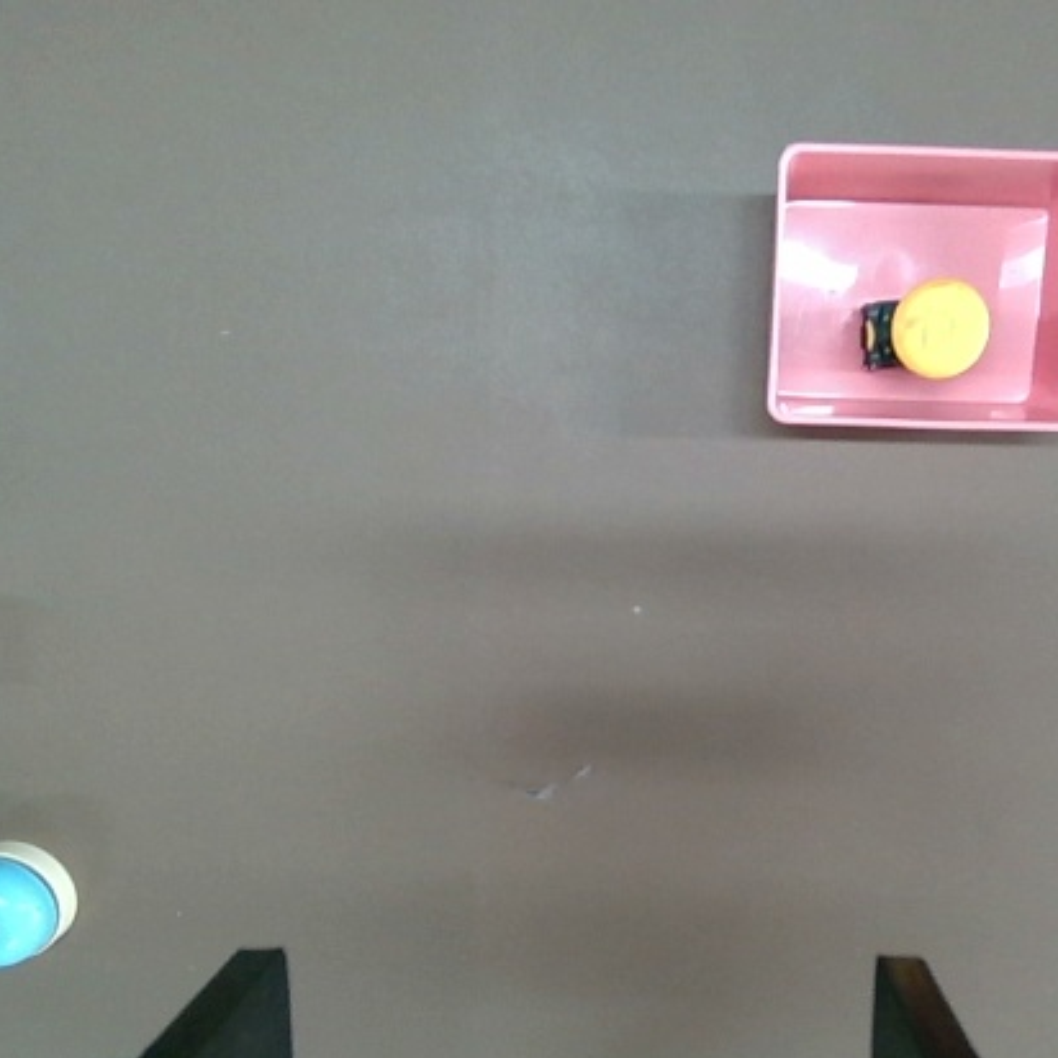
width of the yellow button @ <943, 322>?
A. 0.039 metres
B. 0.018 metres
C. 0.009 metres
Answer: A
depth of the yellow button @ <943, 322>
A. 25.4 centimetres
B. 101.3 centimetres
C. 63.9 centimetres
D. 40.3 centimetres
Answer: D
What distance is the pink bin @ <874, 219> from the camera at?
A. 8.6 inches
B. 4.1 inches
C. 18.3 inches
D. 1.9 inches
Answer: C
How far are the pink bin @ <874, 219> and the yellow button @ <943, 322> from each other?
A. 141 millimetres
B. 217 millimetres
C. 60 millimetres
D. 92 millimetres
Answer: D
